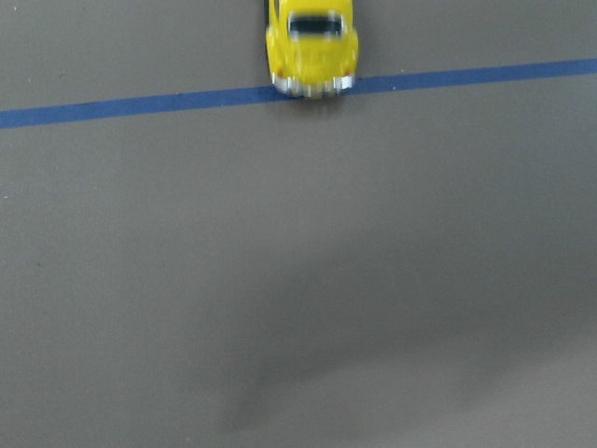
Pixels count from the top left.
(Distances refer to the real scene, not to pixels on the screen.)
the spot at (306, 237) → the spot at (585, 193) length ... 14.9 cm
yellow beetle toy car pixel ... (311, 42)
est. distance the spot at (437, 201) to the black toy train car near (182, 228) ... black toy train car not visible
